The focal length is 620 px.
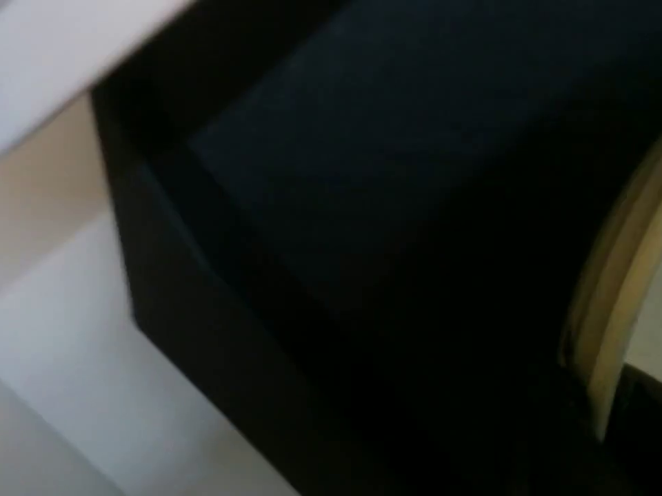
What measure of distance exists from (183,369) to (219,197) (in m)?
0.060

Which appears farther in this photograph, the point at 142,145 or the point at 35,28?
the point at 142,145

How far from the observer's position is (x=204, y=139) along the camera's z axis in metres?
0.168

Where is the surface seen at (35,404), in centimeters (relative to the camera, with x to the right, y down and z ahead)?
(-9.0, 4.8, 19.0)

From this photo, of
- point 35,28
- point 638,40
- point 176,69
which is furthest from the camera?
point 638,40

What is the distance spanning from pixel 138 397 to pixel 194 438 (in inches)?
0.87

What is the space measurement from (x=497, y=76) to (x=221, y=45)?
0.131 meters

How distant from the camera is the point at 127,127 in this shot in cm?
16.5

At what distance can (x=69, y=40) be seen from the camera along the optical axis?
9.2 centimetres

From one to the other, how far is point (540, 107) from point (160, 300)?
0.550 ft

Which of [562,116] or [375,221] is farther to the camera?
[562,116]

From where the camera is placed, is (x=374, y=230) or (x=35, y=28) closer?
(x=35, y=28)

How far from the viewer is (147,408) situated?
0.642 ft

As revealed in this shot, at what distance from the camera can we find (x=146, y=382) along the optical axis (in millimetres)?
194

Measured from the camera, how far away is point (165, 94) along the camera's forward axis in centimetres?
16.3

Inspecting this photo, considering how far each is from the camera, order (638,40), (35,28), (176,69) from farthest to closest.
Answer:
(638,40), (176,69), (35,28)

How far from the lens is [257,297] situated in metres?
0.181

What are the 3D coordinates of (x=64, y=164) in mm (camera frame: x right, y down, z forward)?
(-77, -24, 182)

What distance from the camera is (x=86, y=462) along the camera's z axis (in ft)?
0.620

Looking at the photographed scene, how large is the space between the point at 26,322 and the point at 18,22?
0.123 m

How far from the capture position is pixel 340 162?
6.76 inches

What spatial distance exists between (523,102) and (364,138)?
0.111m

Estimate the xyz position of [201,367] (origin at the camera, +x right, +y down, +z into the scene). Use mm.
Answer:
(-41, 38, 195)
